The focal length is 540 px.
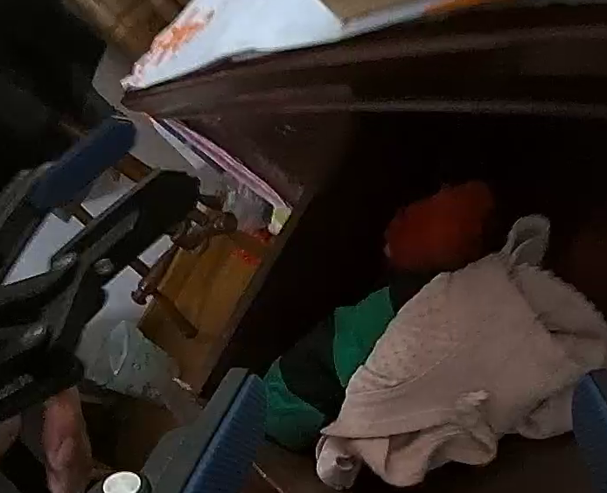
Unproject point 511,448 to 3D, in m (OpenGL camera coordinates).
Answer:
(0.095, -0.098, -0.229)

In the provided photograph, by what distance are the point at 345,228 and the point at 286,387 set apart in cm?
10.7

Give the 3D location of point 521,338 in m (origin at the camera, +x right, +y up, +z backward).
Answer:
(0.091, -0.040, -0.211)

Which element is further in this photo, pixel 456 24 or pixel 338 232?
pixel 338 232

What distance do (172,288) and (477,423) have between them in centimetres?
166.2

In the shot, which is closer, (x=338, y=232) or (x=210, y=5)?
(x=338, y=232)

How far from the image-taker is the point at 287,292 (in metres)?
0.326

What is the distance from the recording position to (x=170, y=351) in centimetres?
172.4

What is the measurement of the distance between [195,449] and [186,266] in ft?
5.820

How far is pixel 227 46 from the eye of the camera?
34.1cm

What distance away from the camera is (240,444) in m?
0.099

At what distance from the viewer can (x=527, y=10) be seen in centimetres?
16.2

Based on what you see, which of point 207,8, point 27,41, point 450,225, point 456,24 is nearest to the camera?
point 456,24

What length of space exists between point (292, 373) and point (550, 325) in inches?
5.73

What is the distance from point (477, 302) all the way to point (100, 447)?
1729 mm

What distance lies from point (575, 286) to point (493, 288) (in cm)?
5.7

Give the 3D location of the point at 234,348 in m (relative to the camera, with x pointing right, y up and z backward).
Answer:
(-0.042, -0.060, -0.313)

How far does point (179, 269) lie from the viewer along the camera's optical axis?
5.939ft

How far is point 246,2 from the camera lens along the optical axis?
38.2cm

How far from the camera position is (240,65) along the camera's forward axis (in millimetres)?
321

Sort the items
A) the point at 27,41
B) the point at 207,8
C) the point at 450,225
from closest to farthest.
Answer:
1. the point at 450,225
2. the point at 207,8
3. the point at 27,41

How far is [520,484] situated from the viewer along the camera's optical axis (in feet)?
0.709

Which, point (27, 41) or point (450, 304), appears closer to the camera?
point (450, 304)
